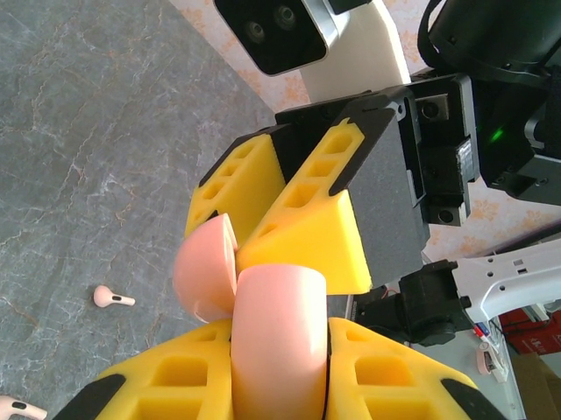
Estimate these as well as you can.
the surface at (528,220) distance to camera ... 66.9 centimeters
farther from camera (the surface at (34,69) vs the surface at (337,143)) ... The surface at (34,69)
range the surface at (98,148) to the surface at (296,229) ... 30.3 centimeters
